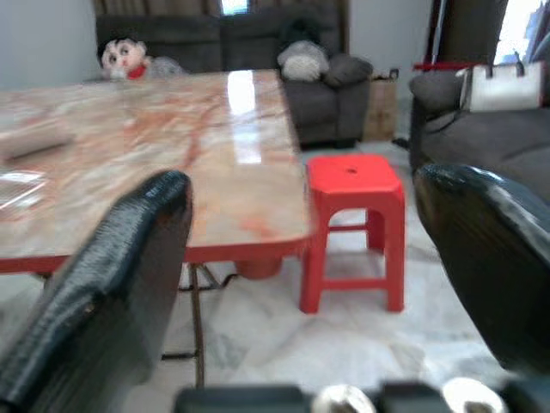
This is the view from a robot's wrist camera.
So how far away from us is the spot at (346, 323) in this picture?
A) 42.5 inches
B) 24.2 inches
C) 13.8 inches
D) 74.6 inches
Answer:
A) 42.5 inches
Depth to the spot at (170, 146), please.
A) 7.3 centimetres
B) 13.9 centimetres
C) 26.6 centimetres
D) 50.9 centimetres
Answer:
D) 50.9 centimetres
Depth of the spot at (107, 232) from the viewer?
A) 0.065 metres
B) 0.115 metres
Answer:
A) 0.065 metres
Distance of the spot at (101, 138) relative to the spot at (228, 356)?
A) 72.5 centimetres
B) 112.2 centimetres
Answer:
A) 72.5 centimetres
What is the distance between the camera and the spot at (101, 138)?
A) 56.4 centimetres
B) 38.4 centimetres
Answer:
A) 56.4 centimetres
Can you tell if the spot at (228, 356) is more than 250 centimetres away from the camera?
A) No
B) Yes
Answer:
A) No
